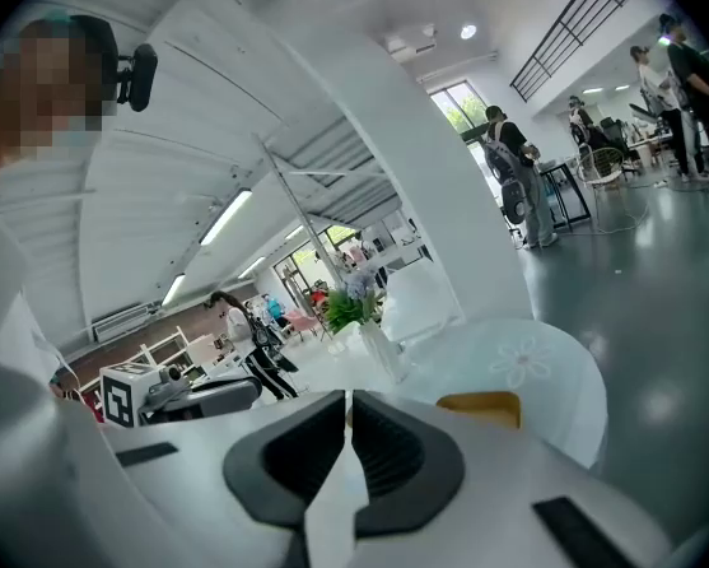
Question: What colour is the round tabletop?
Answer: The round tabletop is white.

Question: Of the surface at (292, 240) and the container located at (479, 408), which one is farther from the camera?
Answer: surface at (292, 240)

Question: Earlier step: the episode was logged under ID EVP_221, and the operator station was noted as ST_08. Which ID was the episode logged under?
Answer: EVP_221

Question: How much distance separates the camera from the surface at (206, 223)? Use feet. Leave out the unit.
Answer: 8.2

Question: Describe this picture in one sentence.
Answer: A tilted wide-angle view from a gripper shows a bright, white indoor workspace with a round table, a vase of flowers and several people standing around.

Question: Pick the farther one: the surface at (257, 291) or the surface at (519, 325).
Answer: surface at (257, 291)

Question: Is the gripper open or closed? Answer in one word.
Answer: Open

